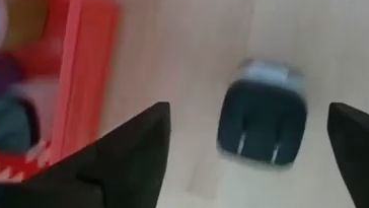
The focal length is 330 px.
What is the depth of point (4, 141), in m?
0.14
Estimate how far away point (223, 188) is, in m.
0.17
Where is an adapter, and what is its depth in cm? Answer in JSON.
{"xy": [261, 123], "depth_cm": 11.8}
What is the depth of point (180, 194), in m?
0.17
